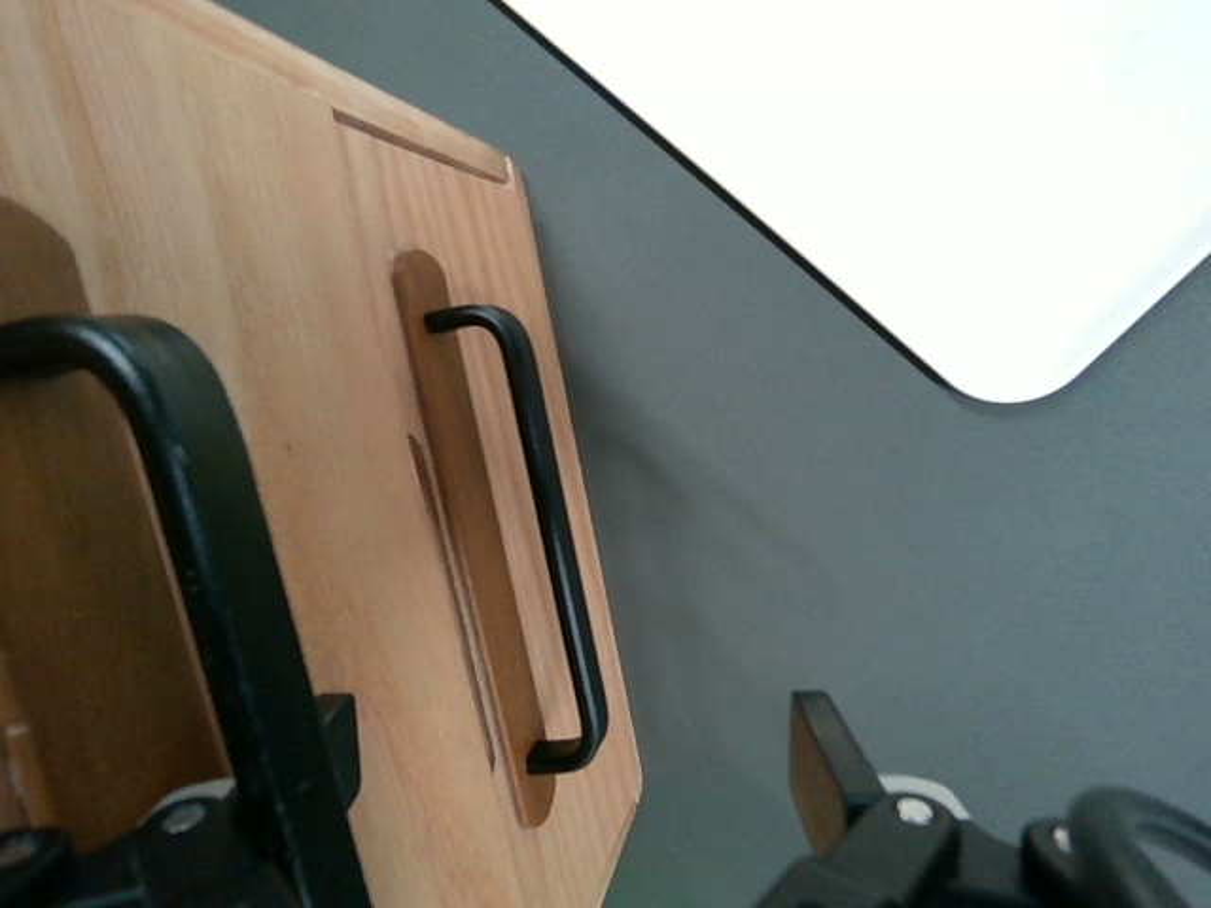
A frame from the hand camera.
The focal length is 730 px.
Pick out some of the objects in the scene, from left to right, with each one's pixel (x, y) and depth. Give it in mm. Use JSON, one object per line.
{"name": "wooden cabinet", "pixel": [197, 171], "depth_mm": 162}
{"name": "white panel", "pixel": [1005, 186], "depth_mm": 304}

